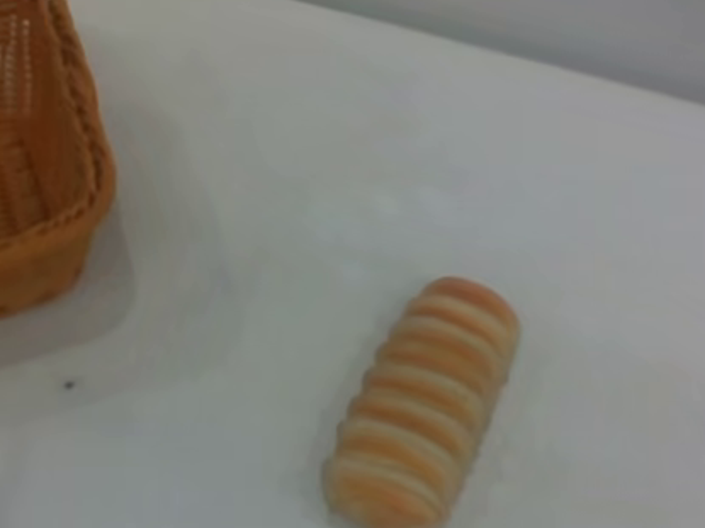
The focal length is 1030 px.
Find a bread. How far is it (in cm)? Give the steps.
Pixel: (413, 426)
Opposite edges: (364, 381), (481, 432)
Size in pixels = √((481 - 364)² + (432 - 381)²) = 128 px
Real size ≈ 6.1 cm
Distance = focal length × real size / size in pixels = 1030 × 6.1 / 128 = 49.1 cm
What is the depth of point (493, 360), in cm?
50.9
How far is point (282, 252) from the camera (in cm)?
59.0
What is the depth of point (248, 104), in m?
0.653
